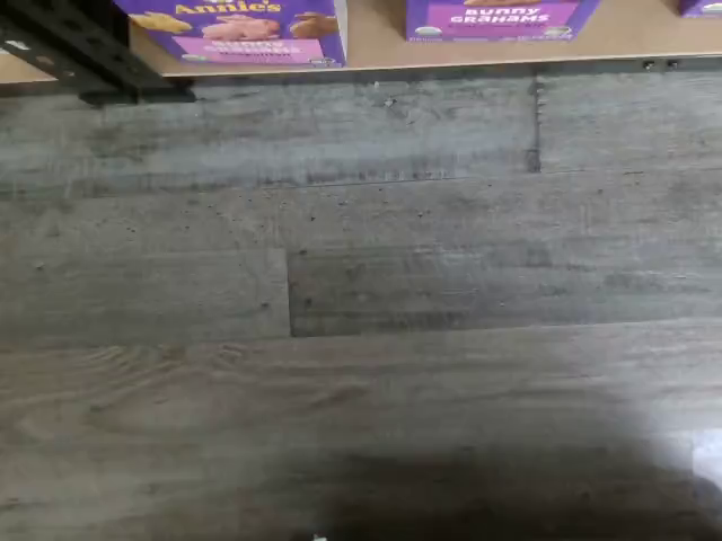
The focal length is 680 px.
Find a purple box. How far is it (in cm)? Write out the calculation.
Pixel: (432, 19)
Endpoints: (407, 20), (587, 20)
Span in the image = 587 - 407 = 180 px
Real span ≈ 13.5 cm
Depth = focal length * real span / span in the image = 680 * 13.5 / 180 = 51.0 cm
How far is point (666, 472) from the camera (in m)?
0.631
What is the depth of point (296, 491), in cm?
64.7
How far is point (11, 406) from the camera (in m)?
0.659
